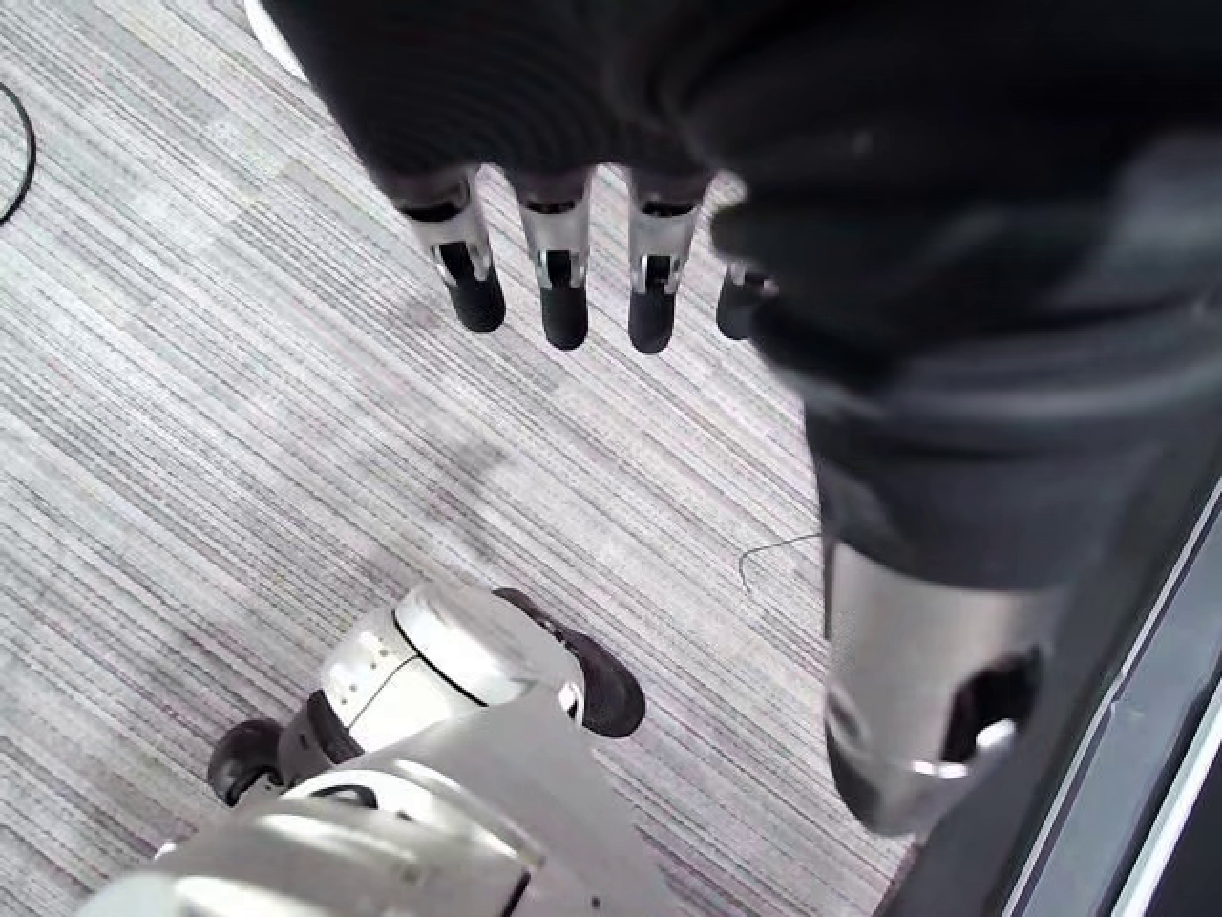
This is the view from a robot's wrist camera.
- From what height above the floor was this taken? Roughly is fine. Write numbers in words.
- fifty-eight centimetres
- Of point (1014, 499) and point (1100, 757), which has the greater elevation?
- point (1014, 499)
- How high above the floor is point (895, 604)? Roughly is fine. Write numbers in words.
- fifty-one centimetres
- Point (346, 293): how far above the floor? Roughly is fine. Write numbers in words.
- zero centimetres
